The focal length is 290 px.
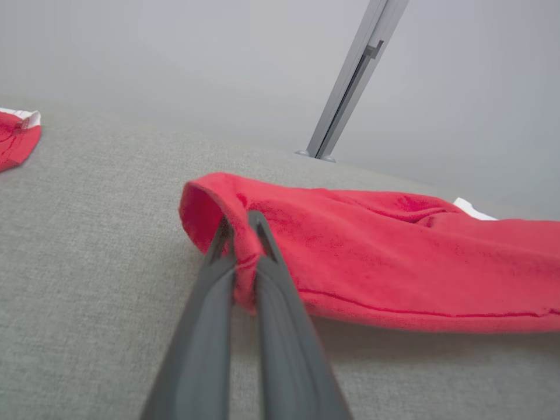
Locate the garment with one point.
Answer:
[402, 263]

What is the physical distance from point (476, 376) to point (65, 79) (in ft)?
2.532

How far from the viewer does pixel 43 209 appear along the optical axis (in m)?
0.178

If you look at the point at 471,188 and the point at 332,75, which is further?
the point at 471,188

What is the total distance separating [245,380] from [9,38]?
2.443 feet

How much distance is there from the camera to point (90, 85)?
55.0cm

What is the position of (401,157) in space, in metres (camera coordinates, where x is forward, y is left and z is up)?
(0.732, -0.298, 0.131)

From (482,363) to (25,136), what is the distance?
40.6 centimetres

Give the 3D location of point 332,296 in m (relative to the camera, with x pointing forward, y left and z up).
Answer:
(0.140, -0.024, -0.041)

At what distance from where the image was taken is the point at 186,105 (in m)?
0.595

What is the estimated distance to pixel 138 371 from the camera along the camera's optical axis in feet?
0.428

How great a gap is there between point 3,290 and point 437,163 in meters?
0.833

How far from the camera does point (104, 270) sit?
160mm

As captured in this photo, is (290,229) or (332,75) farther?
(332,75)

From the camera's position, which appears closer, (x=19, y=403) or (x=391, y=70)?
(x=19, y=403)

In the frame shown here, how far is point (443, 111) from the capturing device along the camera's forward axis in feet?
2.170

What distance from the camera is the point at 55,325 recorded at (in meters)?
0.132

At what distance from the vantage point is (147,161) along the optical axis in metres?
0.260
